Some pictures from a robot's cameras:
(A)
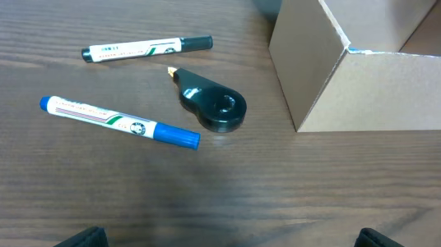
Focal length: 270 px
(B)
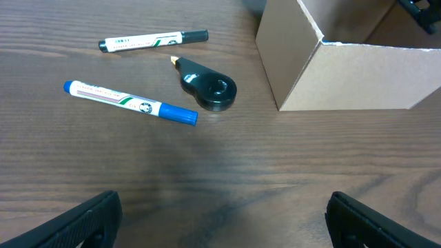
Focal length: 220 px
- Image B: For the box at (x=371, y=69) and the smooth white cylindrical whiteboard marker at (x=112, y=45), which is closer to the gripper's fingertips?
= box
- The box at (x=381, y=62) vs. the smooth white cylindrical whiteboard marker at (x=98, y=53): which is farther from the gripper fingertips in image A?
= smooth white cylindrical whiteboard marker
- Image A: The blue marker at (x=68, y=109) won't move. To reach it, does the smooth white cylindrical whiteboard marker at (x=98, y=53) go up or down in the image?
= down
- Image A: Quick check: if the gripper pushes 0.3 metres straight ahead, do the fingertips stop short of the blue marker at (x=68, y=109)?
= No
